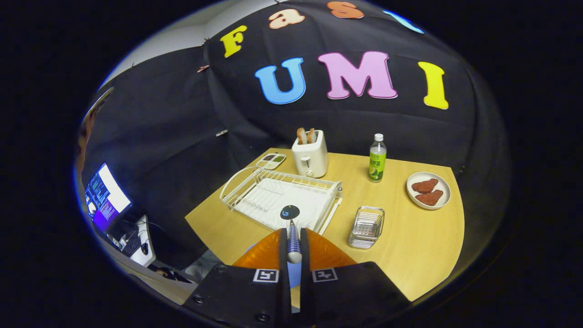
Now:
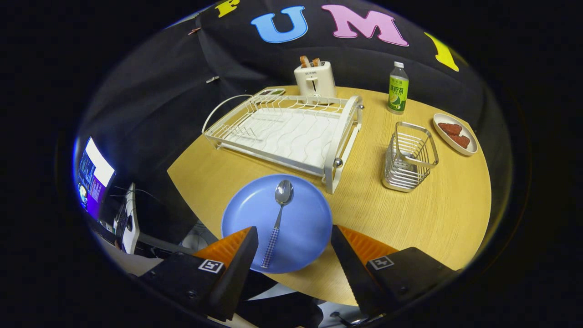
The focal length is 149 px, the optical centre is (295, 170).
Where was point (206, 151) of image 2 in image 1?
[222, 210]
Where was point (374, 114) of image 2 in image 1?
[355, 185]
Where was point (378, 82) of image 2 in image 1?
[364, 144]
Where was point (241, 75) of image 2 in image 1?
[247, 131]
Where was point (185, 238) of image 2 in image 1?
[189, 266]
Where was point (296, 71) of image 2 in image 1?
[293, 150]
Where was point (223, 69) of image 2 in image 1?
[231, 122]
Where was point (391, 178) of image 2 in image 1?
[353, 241]
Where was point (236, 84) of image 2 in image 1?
[242, 140]
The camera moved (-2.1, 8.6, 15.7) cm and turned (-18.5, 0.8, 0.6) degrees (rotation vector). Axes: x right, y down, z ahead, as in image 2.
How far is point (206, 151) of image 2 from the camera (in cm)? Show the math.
Same point in image 1: (222, 210)
Lens distortion: too large to triangulate
Estimated depth ≈ 45.8 cm
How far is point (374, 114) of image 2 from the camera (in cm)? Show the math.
Same point in image 1: (355, 185)
Lens distortion: too large to triangulate
Estimated depth ≈ 38.9 cm
